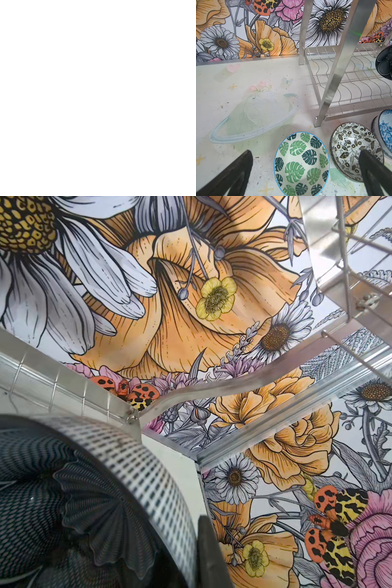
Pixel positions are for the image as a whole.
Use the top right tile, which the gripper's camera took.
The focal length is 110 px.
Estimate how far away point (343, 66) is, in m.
0.159
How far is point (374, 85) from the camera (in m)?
0.449
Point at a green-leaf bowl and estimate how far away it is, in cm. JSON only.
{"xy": [301, 163], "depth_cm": 28.2}
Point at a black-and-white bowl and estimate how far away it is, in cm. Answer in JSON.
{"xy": [350, 149], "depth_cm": 29.5}
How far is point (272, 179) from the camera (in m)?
0.268
